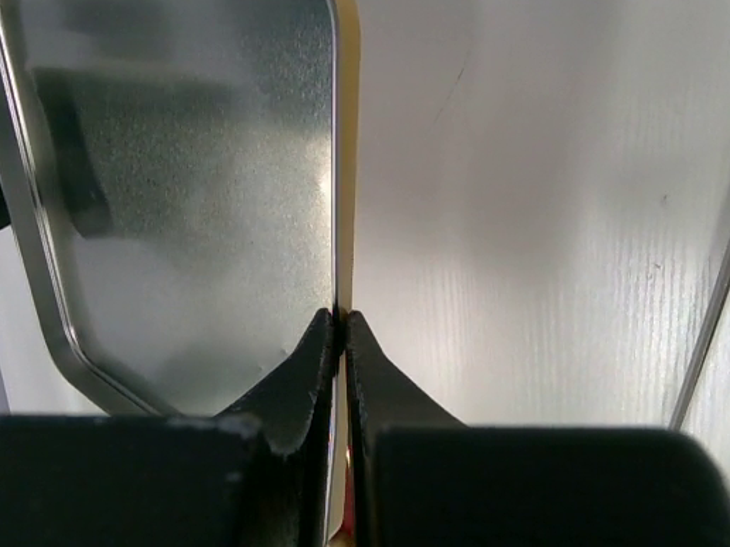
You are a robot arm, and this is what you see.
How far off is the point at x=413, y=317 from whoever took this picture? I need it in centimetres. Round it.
33 cm
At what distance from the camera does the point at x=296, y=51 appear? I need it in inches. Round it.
6 in
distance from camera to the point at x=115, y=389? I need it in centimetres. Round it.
25 cm
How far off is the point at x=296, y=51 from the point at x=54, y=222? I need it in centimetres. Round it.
17 cm
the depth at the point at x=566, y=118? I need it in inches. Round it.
10 in
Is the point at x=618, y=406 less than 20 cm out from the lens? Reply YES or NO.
NO
